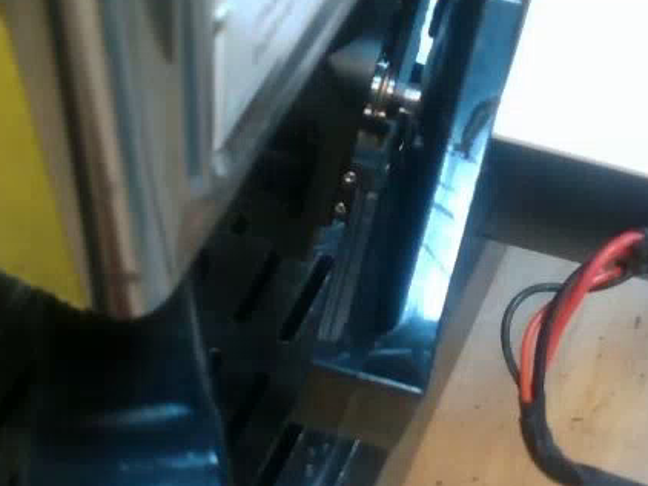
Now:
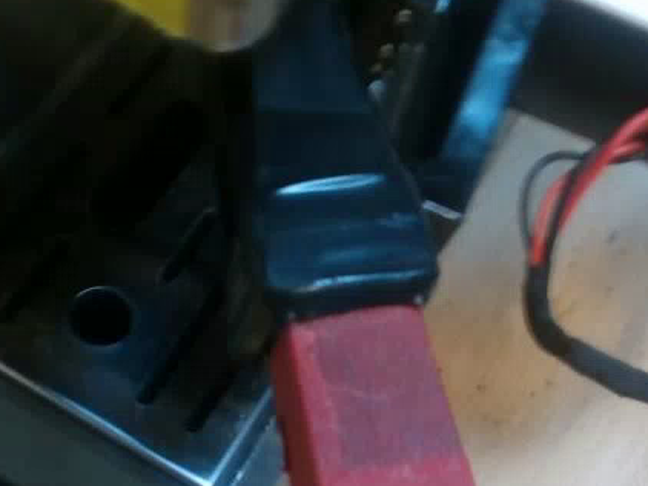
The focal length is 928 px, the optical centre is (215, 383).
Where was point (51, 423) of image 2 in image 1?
out of view
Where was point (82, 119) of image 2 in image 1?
hidden
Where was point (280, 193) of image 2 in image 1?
moved
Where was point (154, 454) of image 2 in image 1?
out of view
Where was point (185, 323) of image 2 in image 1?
hidden
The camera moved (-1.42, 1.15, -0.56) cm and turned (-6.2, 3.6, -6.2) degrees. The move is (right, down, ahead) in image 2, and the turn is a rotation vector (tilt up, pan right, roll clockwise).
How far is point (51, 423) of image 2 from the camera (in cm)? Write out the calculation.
Same point in image 1: out of view, so can't triangulate
Estimated depth: about 26.1 cm
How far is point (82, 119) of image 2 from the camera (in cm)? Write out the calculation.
Same point in image 1: hidden, so can't triangulate
Estimated depth: about 29.8 cm
